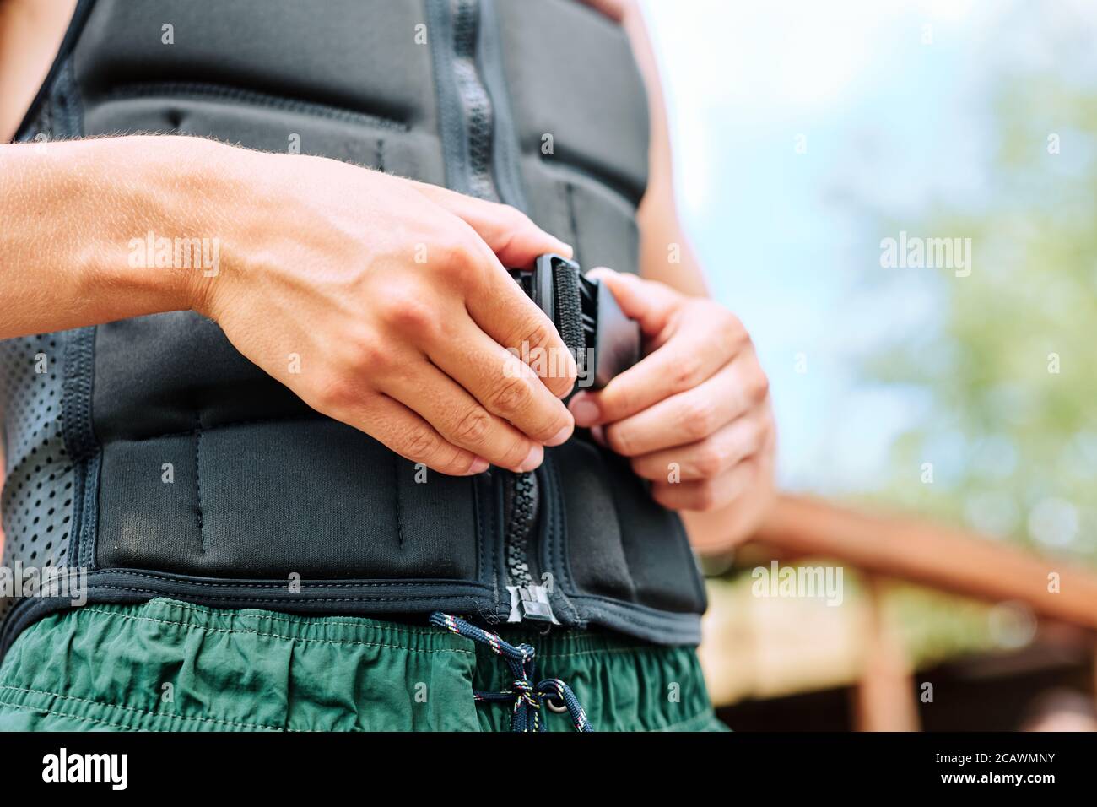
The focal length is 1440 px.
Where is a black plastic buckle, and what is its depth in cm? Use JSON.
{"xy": [582, 318], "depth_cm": 49.9}
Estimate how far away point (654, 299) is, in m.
0.552
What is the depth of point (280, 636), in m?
0.467
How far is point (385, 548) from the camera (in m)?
0.478
